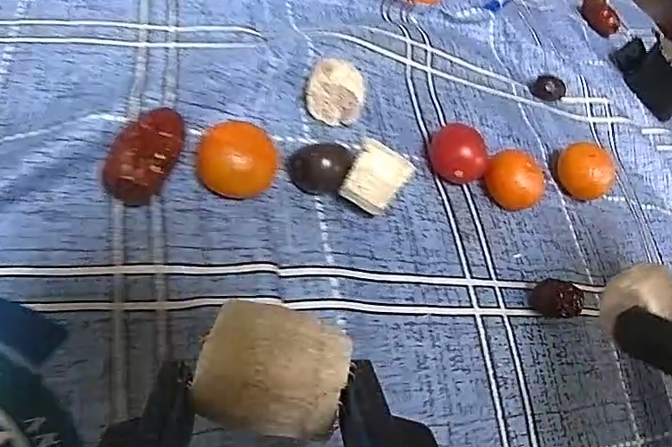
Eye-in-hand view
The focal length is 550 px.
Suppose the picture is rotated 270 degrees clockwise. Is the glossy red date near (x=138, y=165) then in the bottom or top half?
bottom
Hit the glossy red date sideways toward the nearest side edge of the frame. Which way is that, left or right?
left
